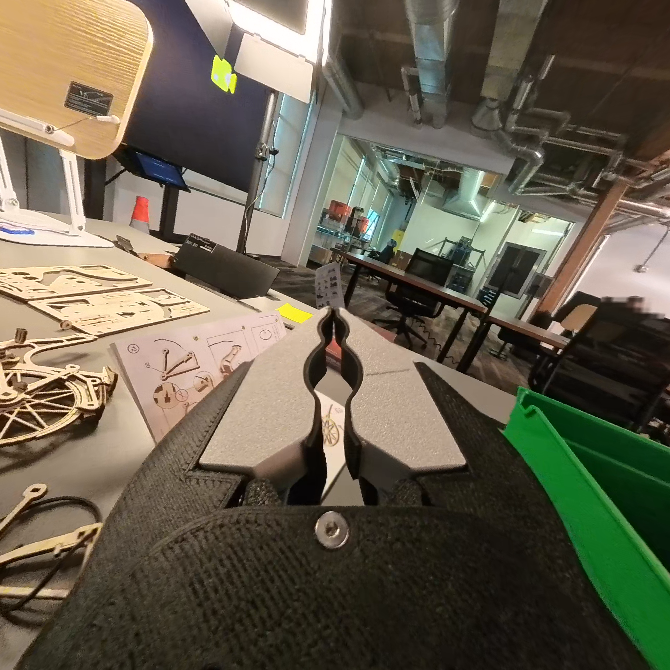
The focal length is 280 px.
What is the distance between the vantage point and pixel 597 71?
2841 mm

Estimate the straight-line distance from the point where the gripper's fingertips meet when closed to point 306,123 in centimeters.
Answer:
580.4

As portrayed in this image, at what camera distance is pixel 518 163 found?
4275mm

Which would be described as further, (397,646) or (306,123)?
(306,123)

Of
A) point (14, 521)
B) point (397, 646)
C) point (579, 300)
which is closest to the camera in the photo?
point (397, 646)

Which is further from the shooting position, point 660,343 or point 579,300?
point 579,300

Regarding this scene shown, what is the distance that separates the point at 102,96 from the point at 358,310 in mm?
3478

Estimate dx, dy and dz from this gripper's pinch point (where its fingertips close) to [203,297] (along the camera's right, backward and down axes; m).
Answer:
(-0.218, -0.316, -0.049)

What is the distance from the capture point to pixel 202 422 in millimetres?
75

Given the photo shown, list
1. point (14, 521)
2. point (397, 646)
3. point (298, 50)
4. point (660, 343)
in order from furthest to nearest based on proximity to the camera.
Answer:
point (660, 343)
point (298, 50)
point (14, 521)
point (397, 646)

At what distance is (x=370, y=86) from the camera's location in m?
4.489

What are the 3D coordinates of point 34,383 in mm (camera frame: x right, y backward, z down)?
(-199, -186, 32)

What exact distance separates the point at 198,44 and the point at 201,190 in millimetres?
2112

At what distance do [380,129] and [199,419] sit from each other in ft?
18.654

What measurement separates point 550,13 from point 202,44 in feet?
10.006

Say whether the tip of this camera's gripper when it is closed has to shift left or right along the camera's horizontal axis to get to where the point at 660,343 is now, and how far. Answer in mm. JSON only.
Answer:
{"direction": "right", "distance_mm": 1619}

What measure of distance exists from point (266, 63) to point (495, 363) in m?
3.844

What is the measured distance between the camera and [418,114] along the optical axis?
13.219 feet

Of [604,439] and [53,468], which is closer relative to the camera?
[53,468]

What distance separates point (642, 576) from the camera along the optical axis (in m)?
0.096

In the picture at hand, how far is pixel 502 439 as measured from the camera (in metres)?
0.070

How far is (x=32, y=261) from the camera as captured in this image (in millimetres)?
382

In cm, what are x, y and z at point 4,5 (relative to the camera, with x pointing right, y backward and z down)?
(-50.3, -42.8, -50.1)

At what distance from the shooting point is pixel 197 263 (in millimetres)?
636

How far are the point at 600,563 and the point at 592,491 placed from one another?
0.027m

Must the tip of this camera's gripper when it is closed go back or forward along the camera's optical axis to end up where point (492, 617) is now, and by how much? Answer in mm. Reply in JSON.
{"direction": "back", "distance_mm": 113}

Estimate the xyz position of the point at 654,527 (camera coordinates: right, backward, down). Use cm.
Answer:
(24.7, -21.7, 14.9)
